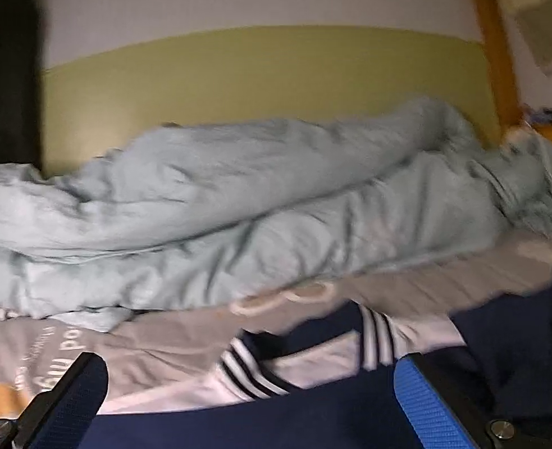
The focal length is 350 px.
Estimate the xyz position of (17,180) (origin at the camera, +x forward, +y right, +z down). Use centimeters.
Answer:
(46.6, -43.8, -8.7)

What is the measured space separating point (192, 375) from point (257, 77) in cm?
76.4

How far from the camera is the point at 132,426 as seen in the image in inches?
9.09

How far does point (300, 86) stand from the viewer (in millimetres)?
888

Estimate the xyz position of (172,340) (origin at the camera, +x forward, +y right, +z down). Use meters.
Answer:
(0.409, -0.132, 0.147)

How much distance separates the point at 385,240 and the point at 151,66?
0.713 m

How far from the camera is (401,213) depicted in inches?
21.32

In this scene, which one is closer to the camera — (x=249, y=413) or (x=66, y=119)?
(x=249, y=413)

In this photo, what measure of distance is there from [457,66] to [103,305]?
1244 mm

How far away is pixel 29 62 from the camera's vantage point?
66.3cm

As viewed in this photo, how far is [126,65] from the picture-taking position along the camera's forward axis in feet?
2.555

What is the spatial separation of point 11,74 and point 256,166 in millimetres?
724

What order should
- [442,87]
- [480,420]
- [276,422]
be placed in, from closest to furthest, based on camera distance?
[480,420] → [276,422] → [442,87]

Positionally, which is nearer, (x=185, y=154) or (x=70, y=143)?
(x=185, y=154)

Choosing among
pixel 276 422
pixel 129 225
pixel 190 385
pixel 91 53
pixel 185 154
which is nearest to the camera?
pixel 276 422

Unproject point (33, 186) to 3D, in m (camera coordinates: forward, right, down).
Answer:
(0.457, -0.388, -0.070)

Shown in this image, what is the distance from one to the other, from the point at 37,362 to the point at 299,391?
341 mm

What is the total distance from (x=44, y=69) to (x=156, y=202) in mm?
656

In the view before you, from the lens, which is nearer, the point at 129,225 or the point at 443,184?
the point at 129,225

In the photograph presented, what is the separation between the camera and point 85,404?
0.263 ft

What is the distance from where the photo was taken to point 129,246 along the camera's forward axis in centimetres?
46.9

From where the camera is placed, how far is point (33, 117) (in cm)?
71.5

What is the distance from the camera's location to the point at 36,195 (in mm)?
451
